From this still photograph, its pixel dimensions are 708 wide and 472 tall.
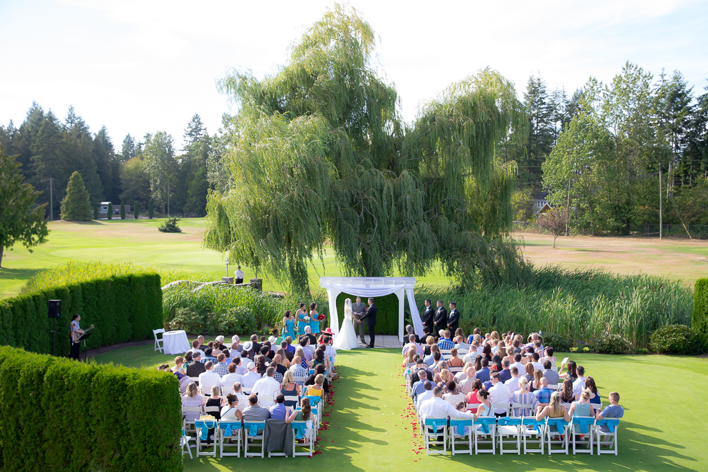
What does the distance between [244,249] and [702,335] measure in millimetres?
16406

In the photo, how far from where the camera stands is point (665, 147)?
58.4 metres

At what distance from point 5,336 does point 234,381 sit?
6031 millimetres

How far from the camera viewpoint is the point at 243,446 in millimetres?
8055

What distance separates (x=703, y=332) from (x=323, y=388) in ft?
44.2

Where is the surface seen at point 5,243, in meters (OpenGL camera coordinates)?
(-22.77, -0.50, -30.97)

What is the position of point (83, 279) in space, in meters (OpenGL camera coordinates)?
(-9.13, -1.47, -16.00)

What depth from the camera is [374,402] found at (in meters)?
10.5

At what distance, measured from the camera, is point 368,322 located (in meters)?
15.5

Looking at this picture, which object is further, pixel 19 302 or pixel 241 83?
pixel 241 83

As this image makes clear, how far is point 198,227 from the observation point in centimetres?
7175

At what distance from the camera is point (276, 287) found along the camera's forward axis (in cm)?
2870

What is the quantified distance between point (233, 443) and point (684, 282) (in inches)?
1210

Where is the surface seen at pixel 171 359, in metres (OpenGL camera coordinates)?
(-5.61, -3.79, -14.62)

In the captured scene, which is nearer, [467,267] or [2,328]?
[2,328]

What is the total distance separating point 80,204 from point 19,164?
3928 centimetres

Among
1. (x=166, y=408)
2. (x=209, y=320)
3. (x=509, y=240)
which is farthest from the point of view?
(x=509, y=240)

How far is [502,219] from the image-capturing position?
2186cm

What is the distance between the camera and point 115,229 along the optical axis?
6425cm

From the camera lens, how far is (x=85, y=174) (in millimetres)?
75000

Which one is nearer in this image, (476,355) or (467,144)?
(476,355)

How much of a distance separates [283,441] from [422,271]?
13168 millimetres

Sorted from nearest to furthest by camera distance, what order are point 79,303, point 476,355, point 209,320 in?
point 476,355
point 79,303
point 209,320
